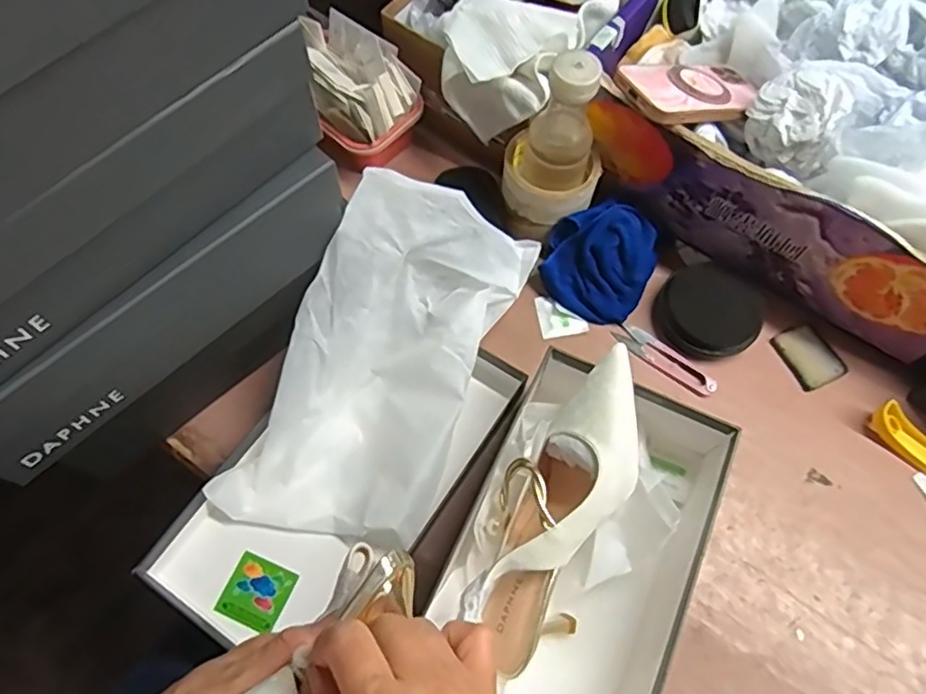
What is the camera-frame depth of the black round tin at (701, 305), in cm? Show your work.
Edge pixels: (651, 311), (763, 311)
Actual size across the view: about 10.5 cm
Apparent size = 763 - 651 = 112 px
Focal length: about 640 px
Depth = focal length * actual size / apparent size = 640 * 10.5 / 112 = 60.0 cm
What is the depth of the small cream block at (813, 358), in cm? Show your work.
Edge pixels: (789, 328), (828, 383)
Actual size across the view: about 6.3 cm
Apparent size = sqrt((828 - 789)^2 + (383 - 328)^2) = 67 px
Depth = focal length * actual size / apparent size = 640 * 6.3 / 67 = 60.2 cm
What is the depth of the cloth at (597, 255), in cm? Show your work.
Edge pixels: (603, 201), (603, 325)
Actual size across the view: about 11.6 cm
Apparent size = 325 - 201 = 124 px
Depth = focal length * actual size / apparent size = 640 * 11.6 / 124 = 59.9 cm
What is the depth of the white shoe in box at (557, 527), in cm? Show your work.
Edge pixels: (627, 349), (495, 661)
Actual size across the view: about 24.7 cm
Apparent size = sqrt((627 - 495)^2 + (661 - 349)^2) = 339 px
Depth = focal length * actual size / apparent size = 640 * 24.7 / 339 = 46.6 cm
